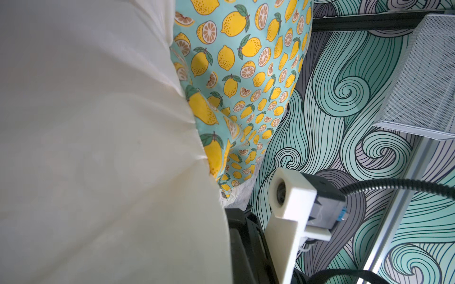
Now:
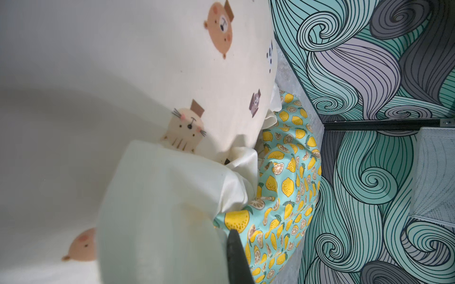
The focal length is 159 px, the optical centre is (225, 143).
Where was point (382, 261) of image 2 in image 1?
[333, 168]
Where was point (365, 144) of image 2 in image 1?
[350, 48]
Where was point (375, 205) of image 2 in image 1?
[341, 117]
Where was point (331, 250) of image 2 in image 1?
[289, 162]
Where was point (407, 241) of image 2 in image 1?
[360, 150]
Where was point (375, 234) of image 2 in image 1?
[333, 146]
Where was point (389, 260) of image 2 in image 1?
[339, 168]
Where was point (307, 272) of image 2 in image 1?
[262, 182]
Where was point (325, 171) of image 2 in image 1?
[299, 83]
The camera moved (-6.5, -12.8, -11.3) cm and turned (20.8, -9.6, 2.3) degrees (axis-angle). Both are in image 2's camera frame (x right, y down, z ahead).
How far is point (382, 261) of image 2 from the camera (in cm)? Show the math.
Same point in image 1: (333, 168)
Lens distortion: small, but non-square pixels can throw off triangulation
Estimated depth ≈ 54.2 cm
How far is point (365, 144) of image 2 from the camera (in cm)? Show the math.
Same point in image 1: (350, 48)
Lens distortion: small, but non-square pixels can throw off triangulation
Estimated depth ≈ 66.6 cm
